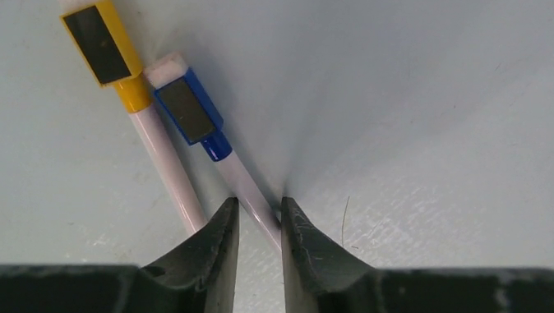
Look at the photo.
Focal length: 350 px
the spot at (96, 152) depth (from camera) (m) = 0.135
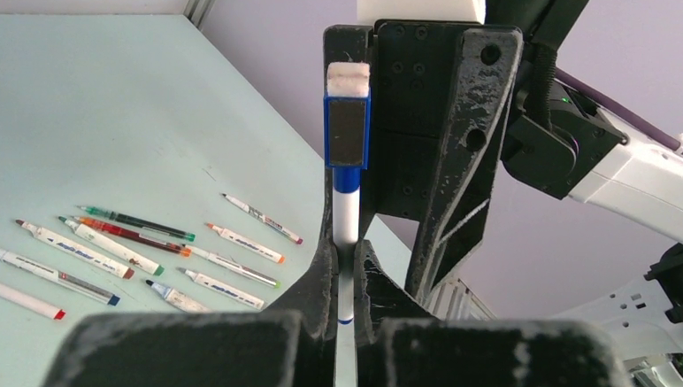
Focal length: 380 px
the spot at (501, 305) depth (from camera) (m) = 0.785
